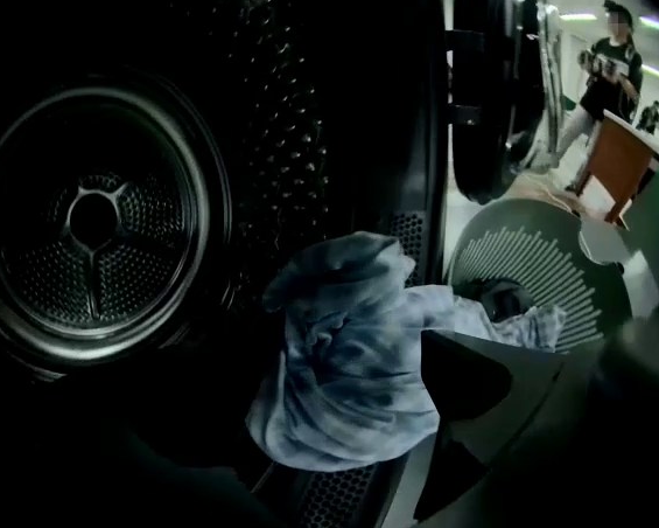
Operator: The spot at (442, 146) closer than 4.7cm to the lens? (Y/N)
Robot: N
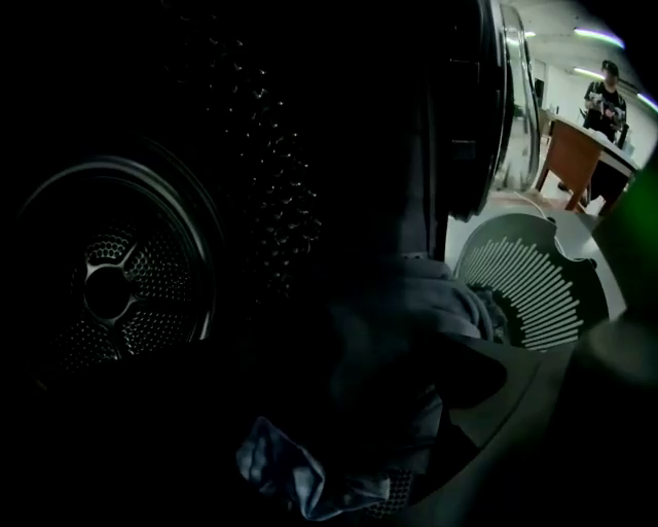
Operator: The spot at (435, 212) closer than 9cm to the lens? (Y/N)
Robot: N
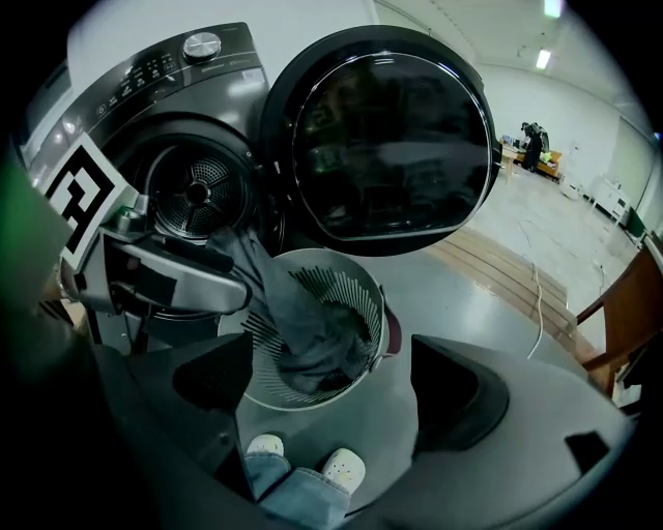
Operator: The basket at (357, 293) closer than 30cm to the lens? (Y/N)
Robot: N
